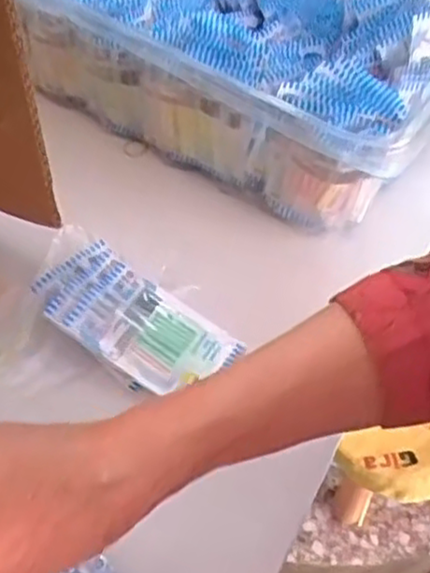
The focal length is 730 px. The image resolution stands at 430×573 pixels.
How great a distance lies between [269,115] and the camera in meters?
0.462

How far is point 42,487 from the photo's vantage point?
262 mm

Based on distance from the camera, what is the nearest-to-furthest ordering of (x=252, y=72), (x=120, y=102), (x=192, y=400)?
(x=192, y=400), (x=252, y=72), (x=120, y=102)

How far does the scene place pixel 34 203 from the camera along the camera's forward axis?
500 mm

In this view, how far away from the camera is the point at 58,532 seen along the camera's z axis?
0.860 ft

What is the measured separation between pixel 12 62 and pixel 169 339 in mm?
194

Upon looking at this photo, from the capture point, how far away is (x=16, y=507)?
0.843ft

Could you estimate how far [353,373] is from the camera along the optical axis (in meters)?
0.326

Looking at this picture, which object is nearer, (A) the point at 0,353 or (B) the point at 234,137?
(A) the point at 0,353

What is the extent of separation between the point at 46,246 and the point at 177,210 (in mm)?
114

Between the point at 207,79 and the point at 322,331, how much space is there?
0.718 feet

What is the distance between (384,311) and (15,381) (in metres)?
0.240

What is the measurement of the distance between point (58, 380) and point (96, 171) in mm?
209

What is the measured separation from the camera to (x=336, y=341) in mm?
325

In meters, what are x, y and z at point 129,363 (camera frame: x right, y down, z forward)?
(-0.053, 0.047, 0.460)

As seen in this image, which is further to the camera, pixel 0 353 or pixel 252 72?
pixel 252 72

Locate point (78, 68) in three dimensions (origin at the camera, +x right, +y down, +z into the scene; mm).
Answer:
(-110, -175, 581)

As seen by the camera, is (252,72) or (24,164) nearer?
(24,164)

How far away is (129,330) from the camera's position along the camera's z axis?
1.555 feet

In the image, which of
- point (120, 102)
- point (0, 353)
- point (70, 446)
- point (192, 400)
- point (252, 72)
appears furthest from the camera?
point (120, 102)

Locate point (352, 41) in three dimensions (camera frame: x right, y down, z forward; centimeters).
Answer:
(10.7, -19.1, 55.4)

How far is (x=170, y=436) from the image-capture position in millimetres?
289

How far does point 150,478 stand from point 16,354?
0.210 m
